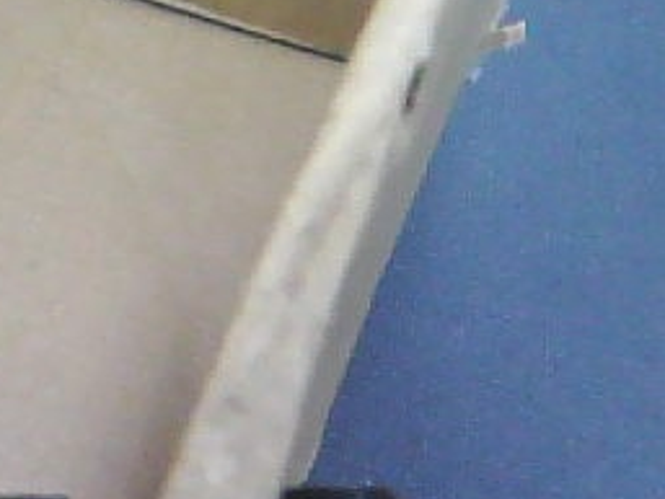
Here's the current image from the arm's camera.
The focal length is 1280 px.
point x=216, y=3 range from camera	32.7 cm
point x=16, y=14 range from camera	32.3 cm
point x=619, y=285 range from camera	53.5 cm
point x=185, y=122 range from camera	32.0 cm
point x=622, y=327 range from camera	53.0 cm
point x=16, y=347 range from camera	29.1 cm
